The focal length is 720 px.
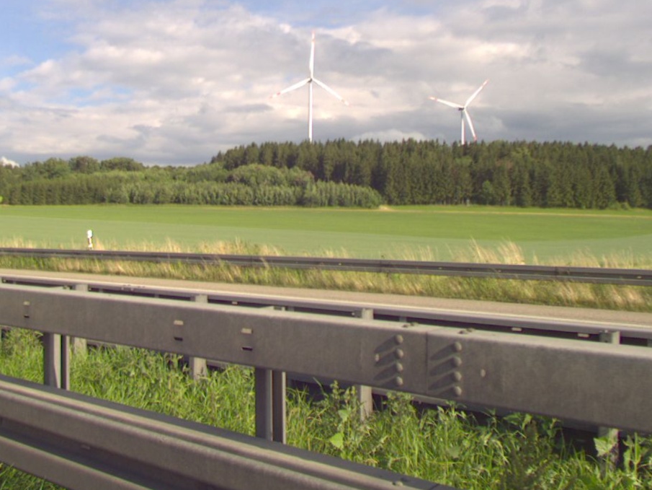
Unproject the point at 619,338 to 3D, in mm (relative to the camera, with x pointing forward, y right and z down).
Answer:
(10848, 4031, 1247)

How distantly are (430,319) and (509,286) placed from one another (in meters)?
3.88

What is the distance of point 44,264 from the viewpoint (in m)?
24.8

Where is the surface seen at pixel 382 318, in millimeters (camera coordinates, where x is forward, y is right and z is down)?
(12650, 927, 1216)

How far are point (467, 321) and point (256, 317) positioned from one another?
3594mm

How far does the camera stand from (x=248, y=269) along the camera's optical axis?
19931 millimetres

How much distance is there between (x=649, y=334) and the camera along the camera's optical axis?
11.3m

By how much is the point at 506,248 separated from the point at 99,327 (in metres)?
9.05

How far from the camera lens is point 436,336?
425 inches

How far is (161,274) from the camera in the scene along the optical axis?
2140 cm

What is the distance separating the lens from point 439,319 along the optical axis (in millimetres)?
12609

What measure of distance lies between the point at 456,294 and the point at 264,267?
540cm

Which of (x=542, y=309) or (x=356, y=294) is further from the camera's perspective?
(x=356, y=294)

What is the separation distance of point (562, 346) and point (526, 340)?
1.55 ft

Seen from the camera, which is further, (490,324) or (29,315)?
(29,315)

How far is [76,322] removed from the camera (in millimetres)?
11882

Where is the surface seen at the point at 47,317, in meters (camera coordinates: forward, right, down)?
(12.43, -4.99, 1.29)

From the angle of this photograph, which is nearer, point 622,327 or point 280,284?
point 622,327

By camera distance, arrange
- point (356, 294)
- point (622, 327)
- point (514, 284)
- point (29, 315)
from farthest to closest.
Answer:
point (356, 294)
point (514, 284)
point (29, 315)
point (622, 327)

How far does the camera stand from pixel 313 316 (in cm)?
1295

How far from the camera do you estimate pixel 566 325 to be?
12.2m

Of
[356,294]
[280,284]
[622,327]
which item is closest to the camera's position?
[622,327]

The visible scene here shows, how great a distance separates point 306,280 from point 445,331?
7.91 m
